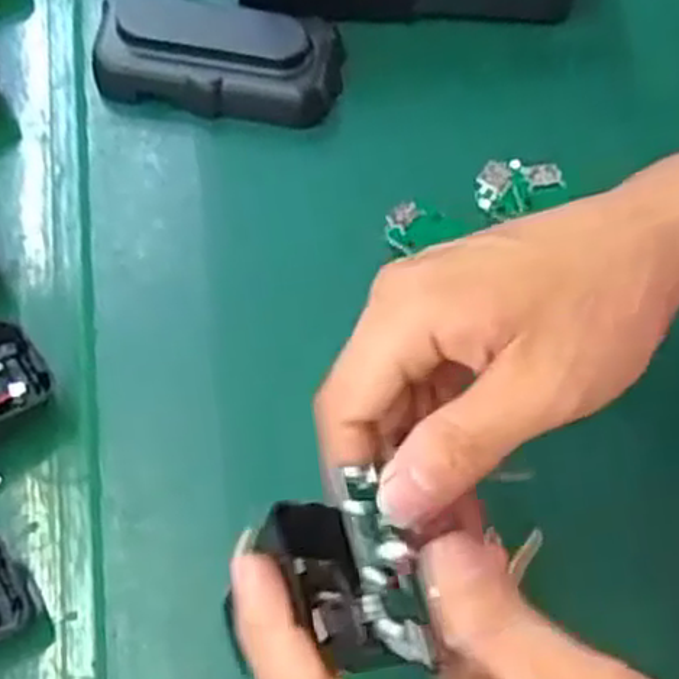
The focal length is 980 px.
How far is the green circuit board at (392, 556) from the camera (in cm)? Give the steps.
Edge pixels: (363, 467), (407, 663)
Real span ≈ 5.7 cm
Apparent span = √((407 − 363)² + (663 − 467)²) = 201 px
Depth = focal length × real span ÷ apparent span = 980 × 5.7 ÷ 201 = 27.8 cm
